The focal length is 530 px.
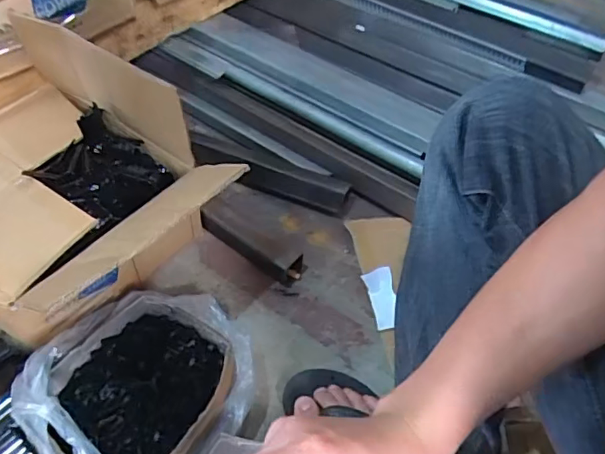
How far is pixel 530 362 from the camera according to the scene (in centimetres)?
34.7

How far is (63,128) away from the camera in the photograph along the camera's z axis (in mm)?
755

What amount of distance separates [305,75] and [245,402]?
593 mm

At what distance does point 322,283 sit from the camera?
764 mm

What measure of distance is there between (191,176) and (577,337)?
0.446 metres

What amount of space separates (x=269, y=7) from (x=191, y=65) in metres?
0.246

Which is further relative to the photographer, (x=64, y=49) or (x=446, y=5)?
(x=446, y=5)

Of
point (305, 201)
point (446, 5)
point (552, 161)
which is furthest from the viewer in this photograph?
point (446, 5)

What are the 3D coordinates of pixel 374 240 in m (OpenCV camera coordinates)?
(0.105, 0.020, 0.800)

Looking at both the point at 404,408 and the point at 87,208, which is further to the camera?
the point at 87,208

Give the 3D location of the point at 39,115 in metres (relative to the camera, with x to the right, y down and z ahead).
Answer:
(-0.399, -0.169, 0.776)

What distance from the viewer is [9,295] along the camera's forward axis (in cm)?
56.4

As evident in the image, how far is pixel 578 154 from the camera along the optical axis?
42.2 cm

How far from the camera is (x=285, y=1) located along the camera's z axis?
1103 millimetres

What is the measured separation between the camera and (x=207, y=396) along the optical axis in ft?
1.950

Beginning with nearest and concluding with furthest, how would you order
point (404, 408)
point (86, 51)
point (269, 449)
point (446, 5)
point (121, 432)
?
point (269, 449), point (404, 408), point (121, 432), point (86, 51), point (446, 5)

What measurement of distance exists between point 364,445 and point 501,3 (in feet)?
3.464

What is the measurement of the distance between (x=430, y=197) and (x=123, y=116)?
456 millimetres

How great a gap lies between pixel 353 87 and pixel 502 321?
65.6 cm

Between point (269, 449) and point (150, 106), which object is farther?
point (150, 106)

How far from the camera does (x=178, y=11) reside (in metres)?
0.975

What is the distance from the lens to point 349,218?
0.819 m

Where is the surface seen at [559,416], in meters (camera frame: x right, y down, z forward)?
(0.200, 0.149, 0.437)
